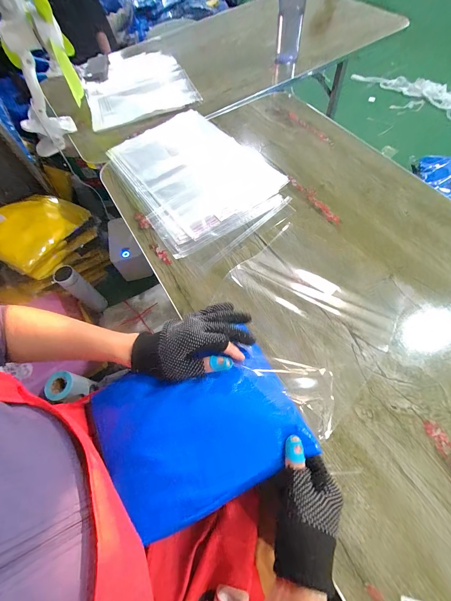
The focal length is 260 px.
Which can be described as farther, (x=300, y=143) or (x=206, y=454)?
(x=300, y=143)

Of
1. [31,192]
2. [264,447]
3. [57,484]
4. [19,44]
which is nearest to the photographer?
[57,484]

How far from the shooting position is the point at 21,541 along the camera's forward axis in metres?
0.161

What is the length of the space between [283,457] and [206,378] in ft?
0.406

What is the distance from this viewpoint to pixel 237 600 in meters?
0.314

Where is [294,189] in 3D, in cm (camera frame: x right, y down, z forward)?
(15.6, -25.1, 59.1)

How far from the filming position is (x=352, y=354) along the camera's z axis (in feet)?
1.344

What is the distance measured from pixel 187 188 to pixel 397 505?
0.660 meters

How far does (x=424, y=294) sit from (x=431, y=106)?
1674 mm

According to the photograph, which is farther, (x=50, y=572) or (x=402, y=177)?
(x=402, y=177)

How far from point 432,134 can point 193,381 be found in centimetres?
191.9

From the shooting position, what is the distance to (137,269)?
0.963 meters

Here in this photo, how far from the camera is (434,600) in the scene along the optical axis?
0.284 metres

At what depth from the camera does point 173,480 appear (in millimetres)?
288

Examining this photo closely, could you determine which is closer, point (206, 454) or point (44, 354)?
point (206, 454)

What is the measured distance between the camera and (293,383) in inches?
13.54

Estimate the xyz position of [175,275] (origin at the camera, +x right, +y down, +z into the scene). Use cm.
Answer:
(-9.5, -4.8, 49.9)

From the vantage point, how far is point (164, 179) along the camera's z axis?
2.078 feet

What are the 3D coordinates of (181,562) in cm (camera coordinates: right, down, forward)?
(-5.7, 33.6, 33.5)

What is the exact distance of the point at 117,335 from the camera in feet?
1.177

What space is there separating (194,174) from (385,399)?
59.9 cm

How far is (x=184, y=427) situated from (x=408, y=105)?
205.4cm

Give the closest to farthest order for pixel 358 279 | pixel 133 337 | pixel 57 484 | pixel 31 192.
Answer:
pixel 57 484 → pixel 133 337 → pixel 358 279 → pixel 31 192
